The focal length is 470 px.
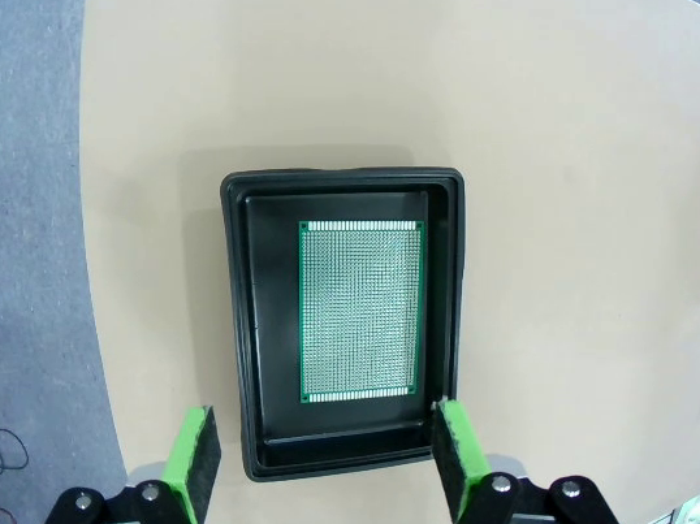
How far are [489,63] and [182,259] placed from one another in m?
0.239

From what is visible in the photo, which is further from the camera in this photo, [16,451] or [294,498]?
[16,451]

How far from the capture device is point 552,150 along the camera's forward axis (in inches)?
12.26

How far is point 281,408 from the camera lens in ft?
0.975

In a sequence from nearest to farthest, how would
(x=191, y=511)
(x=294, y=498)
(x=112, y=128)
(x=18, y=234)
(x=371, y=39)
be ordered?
(x=191, y=511)
(x=112, y=128)
(x=371, y=39)
(x=294, y=498)
(x=18, y=234)

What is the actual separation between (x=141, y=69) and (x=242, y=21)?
0.222ft

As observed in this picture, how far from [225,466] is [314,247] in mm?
167

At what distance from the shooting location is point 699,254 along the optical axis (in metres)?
0.367

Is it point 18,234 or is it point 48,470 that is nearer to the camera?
point 18,234

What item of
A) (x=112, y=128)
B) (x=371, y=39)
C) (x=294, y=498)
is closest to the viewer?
(x=112, y=128)

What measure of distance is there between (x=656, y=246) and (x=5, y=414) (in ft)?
5.066

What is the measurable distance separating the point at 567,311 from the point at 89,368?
1.185 meters

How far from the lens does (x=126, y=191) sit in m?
0.257

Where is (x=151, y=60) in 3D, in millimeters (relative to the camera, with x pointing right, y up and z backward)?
(-117, 122, -246)

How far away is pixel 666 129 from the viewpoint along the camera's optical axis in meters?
0.334

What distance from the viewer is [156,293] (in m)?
0.271

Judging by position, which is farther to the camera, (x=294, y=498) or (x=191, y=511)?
(x=294, y=498)

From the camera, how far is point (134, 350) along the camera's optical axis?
27.4 cm

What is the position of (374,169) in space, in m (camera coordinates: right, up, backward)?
(0.014, 0.052, -0.259)

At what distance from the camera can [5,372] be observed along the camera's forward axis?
3.449 ft

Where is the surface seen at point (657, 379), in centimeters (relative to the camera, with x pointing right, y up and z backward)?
(30.4, -11.2, -38.1)

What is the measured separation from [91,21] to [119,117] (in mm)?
68

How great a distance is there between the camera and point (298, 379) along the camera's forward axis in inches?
11.66
